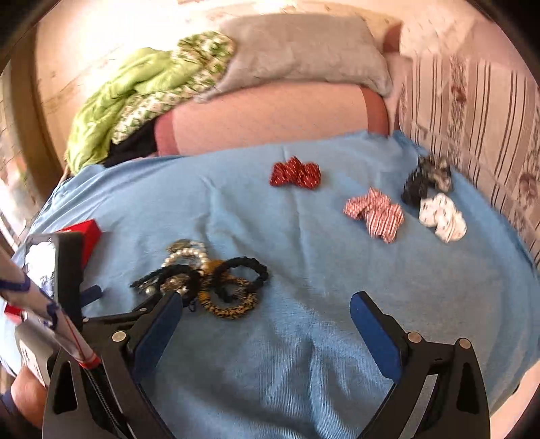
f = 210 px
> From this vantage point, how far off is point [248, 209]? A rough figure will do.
approximately 33 centimetres
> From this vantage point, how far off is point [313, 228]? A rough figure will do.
approximately 28 centimetres
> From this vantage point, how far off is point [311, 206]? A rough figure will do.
approximately 32 centimetres
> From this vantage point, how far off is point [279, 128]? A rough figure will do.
approximately 57 centimetres
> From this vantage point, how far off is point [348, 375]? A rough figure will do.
approximately 13 centimetres
